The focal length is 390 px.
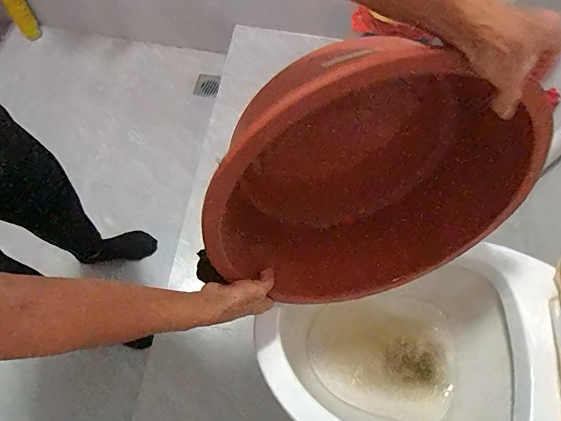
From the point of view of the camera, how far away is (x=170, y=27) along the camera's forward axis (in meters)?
1.44

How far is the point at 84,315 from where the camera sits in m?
0.35

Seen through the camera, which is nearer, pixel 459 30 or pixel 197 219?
pixel 459 30

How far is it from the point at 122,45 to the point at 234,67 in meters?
0.45

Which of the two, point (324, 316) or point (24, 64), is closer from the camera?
point (324, 316)

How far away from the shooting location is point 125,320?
38.1 centimetres

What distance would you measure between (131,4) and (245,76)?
0.51 m

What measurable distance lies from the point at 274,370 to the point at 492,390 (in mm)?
407

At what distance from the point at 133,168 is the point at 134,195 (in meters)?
0.11

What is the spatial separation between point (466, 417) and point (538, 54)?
62.0 centimetres

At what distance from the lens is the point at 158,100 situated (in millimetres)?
1420

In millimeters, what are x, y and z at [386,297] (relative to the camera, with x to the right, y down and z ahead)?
(209, 172, 768)

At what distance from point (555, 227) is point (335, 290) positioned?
0.79 meters

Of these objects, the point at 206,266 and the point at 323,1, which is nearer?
the point at 206,266

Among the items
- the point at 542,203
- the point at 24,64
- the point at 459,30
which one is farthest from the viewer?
the point at 24,64

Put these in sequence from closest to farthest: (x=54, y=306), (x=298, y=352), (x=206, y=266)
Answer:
(x=54, y=306), (x=206, y=266), (x=298, y=352)

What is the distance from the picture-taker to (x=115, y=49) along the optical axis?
146.2cm

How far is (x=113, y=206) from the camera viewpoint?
1202mm

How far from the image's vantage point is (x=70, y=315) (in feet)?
1.13

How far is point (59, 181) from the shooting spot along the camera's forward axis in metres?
0.78

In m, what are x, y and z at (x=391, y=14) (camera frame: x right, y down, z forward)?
(0.087, -0.154, 0.306)

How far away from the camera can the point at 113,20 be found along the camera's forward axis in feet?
4.74

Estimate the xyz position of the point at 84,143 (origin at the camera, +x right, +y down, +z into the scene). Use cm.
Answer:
(-66.4, -22.6, 132.1)
